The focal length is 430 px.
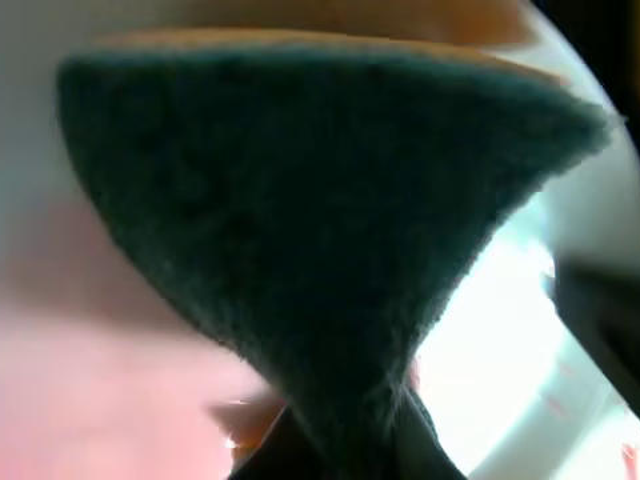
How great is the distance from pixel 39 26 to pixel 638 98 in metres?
0.118

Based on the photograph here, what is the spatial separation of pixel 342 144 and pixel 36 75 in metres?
0.052

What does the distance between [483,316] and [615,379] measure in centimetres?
3.2

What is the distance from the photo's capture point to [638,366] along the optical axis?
0.088 metres

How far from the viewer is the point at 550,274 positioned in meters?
0.106

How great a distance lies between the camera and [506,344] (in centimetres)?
11.6

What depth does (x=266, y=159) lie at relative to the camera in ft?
0.223

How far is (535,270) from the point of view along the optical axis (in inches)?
4.14

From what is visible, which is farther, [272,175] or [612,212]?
[612,212]

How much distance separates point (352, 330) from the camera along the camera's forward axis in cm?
6.8

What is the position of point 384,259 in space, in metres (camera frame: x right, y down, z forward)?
(0.010, 0.003, 0.067)

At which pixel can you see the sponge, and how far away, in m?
[319, 200], 0.066 m

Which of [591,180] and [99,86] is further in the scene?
[591,180]

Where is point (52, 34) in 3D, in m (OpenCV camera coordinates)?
(-0.042, -0.032, 0.070)

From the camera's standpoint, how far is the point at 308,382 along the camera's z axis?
70 mm

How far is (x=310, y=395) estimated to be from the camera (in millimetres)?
71

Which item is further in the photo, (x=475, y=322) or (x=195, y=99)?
(x=475, y=322)
